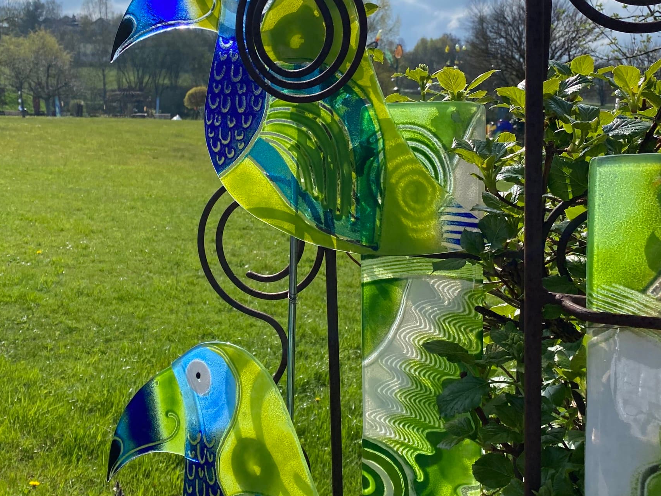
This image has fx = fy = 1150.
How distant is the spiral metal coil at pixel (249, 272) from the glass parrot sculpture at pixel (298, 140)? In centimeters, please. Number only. 34.2
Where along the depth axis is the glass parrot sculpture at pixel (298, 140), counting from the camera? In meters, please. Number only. 1.042
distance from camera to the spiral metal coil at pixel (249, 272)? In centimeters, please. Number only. 135.3
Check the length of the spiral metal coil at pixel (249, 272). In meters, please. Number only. 0.204
